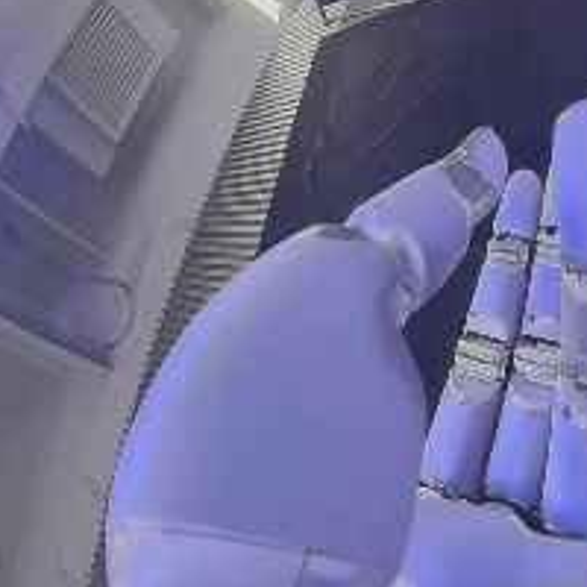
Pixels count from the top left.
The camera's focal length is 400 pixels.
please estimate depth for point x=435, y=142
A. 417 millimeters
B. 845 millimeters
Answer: B
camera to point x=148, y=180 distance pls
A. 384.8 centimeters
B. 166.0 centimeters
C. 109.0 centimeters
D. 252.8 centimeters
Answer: B
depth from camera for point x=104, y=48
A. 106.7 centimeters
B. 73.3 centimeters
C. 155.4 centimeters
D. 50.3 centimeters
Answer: C
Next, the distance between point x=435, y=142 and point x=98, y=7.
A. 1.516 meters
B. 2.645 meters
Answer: A
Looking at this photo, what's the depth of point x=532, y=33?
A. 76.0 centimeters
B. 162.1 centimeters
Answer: A
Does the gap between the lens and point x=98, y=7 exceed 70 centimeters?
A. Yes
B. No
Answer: A
